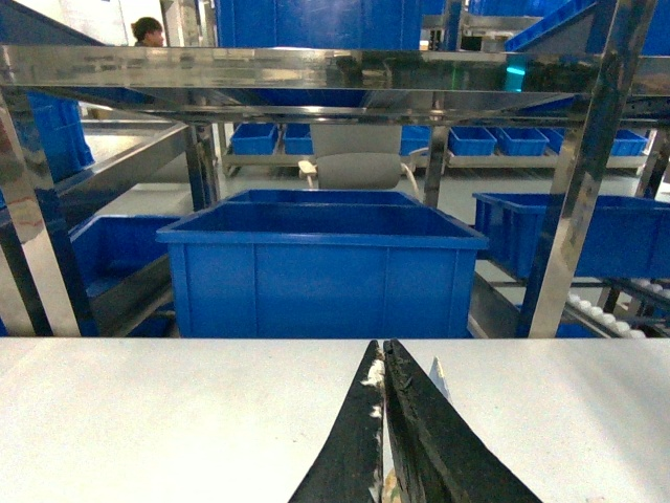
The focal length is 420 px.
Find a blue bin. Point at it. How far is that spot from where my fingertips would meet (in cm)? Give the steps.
Where the fingertips would meet: pixel (385, 354), depth ≈ 10.0 cm
Blue bin: pixel (296, 271), depth ≈ 59.9 cm
Ahead = object depth − fingertip depth = 59.9 − 10.0 = 49.9 cm
Right of the fingertips ≈ -8.2 cm
Down from the fingertips ≈ -0.5 cm
Straight-line distance = √(ahead² + right² + down²) = √(49.9² + (-8.2)² + (-0.5)²) = 50.6 cm
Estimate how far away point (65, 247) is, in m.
0.521
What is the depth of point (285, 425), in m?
0.431
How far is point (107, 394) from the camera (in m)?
0.464
